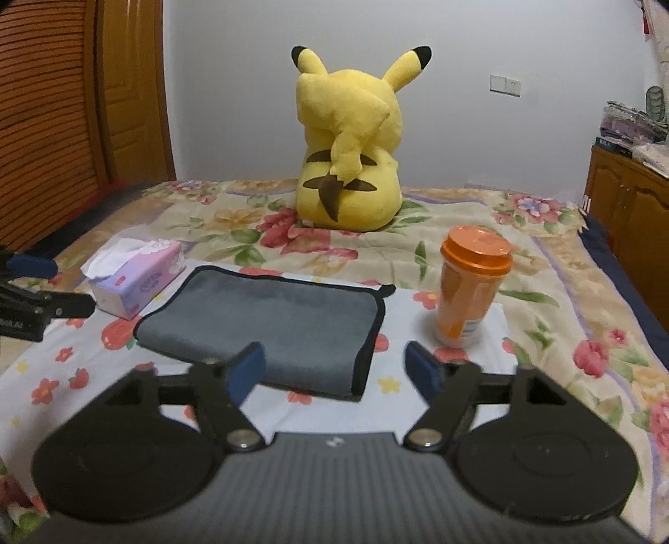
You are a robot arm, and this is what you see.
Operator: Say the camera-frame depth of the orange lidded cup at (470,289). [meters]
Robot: About 0.300 m
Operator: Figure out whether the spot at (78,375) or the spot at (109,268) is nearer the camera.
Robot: The spot at (78,375)
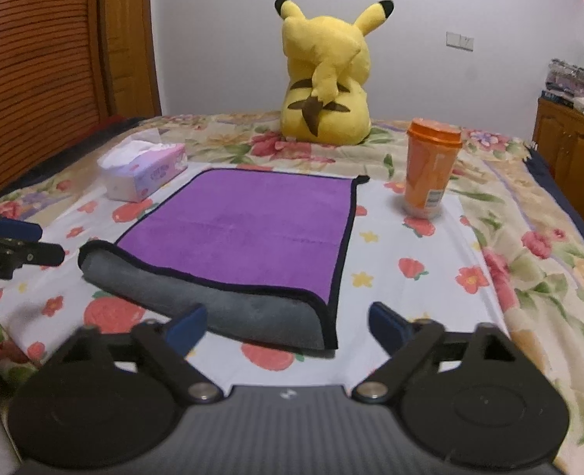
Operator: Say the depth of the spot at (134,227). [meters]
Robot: About 0.363 m
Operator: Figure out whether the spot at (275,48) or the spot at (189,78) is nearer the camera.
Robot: The spot at (275,48)
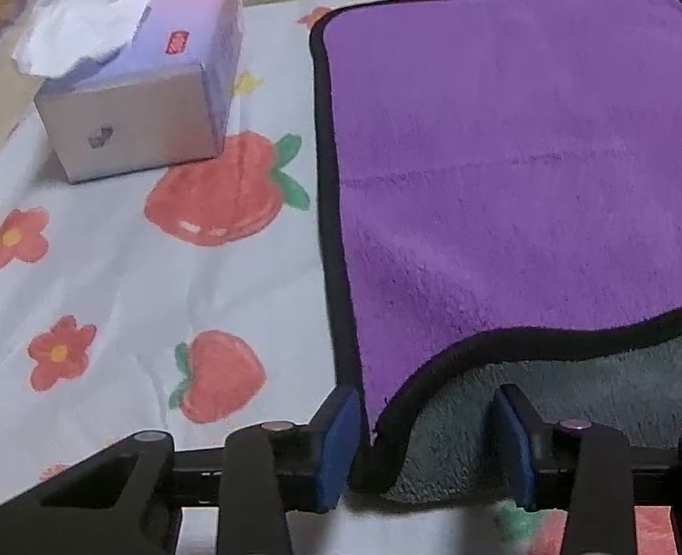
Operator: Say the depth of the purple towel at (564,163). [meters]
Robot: About 0.249 m
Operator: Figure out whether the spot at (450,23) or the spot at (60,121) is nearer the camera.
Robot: The spot at (60,121)
